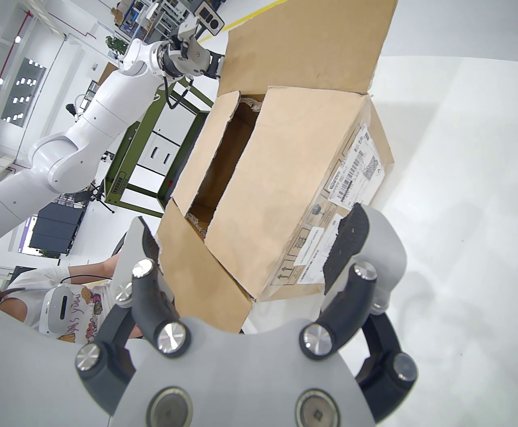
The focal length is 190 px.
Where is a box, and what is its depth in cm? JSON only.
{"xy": [292, 144], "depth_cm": 21.3}
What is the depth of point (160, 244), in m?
0.391
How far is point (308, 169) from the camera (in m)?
0.190
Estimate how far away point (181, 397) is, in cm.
4.4
